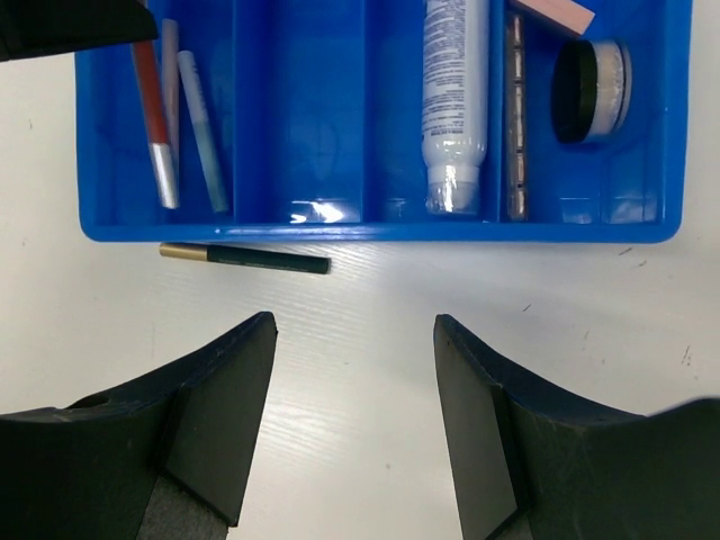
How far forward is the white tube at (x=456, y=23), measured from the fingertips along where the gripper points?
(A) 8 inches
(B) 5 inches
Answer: (A) 8 inches
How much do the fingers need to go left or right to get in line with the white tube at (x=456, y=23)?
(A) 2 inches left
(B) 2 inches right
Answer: (B) 2 inches right
